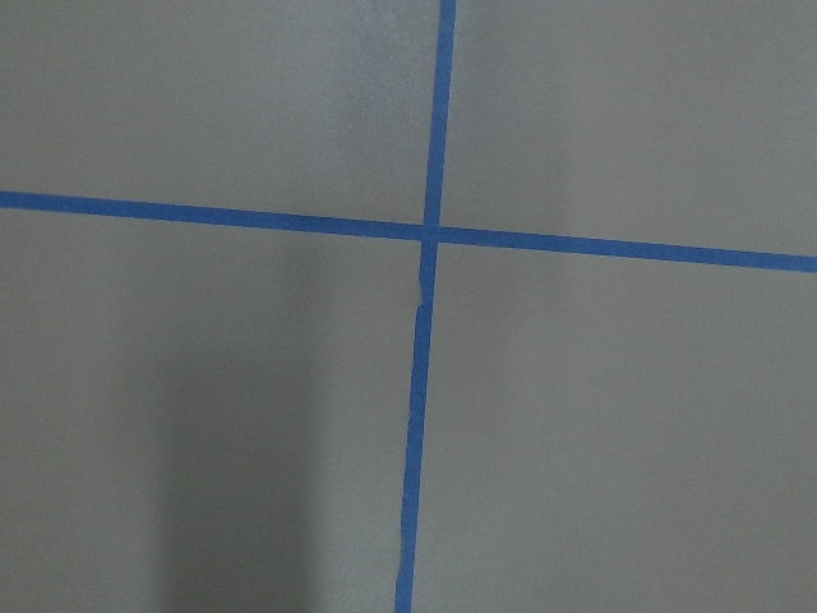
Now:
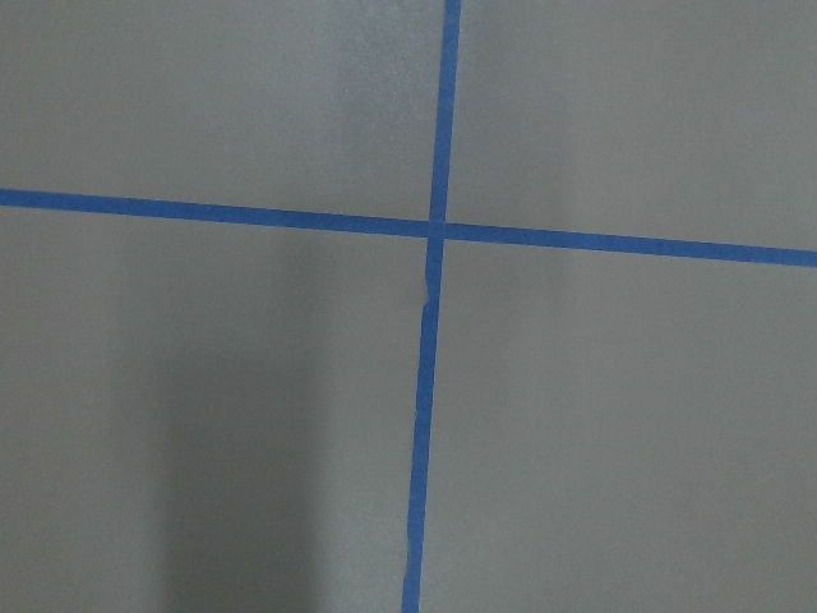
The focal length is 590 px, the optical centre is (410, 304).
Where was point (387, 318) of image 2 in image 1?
[382, 320]
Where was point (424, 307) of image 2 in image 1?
[418, 309]
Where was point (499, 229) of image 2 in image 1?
[492, 233]
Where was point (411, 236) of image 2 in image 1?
[406, 240]
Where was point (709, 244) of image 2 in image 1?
[698, 248]
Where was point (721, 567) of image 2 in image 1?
[710, 567]
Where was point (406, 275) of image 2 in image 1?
[401, 277]
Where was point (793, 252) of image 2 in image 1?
[781, 256]
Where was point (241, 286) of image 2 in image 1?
[239, 288]
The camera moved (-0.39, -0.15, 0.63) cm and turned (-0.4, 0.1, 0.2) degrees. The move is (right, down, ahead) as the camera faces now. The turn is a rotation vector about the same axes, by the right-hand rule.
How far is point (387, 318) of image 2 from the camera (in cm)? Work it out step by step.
Same point in image 1: (382, 320)
Lens distortion: small
Without the rotation = (382, 320) rotated by (0.4, -0.1, -0.2) degrees = (381, 316)
Disparity in x = 381 - 387 = -6 px, too small to triangulate
Estimated depth ≈ 34.9 cm
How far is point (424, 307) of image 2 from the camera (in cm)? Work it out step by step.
Same point in image 1: (418, 309)
Lens distortion: small
Without the rotation = (418, 309) rotated by (0.4, -0.1, -0.2) degrees = (417, 305)
Disparity in x = 417 - 424 = -7 px, too small to triangulate
Estimated depth ≈ 35.1 cm
